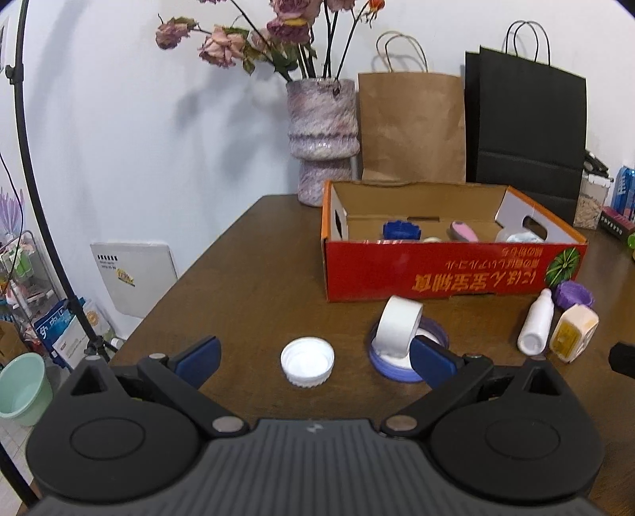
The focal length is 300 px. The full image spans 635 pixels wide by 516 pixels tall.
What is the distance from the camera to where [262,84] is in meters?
0.560

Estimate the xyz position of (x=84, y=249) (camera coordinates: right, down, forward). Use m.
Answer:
(-0.943, -0.063, 0.934)

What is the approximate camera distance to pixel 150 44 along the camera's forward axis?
20.56 inches

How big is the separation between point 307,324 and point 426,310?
0.397 feet

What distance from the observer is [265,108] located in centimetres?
58.8

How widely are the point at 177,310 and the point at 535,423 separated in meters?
0.330

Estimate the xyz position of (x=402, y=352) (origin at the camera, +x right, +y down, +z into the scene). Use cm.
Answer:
(6.7, 6.7, 21.5)

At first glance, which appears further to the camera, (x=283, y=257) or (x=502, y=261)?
(x=283, y=257)

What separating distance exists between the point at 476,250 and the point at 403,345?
12.9cm

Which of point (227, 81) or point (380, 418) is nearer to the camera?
point (380, 418)

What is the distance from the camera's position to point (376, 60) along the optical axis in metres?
0.493

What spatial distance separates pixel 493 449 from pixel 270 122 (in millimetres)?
678

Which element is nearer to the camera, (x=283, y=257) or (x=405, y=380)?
(x=405, y=380)

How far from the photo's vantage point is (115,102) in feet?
2.021

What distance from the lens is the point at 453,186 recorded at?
0.455m

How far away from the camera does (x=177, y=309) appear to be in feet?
1.005

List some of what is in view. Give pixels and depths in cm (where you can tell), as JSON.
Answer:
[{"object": "cream cube-shaped plug", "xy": [574, 332]}, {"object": "white bottle", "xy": [537, 328], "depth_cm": 20.7}, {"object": "brown paper bag", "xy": [413, 127], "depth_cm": 49.3}, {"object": "purple ridged lid", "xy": [574, 294]}, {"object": "white cap", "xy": [306, 361], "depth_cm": 21.8}, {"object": "lavender lid", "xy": [379, 359], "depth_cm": 22.2}]

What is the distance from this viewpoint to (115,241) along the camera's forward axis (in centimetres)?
86.7
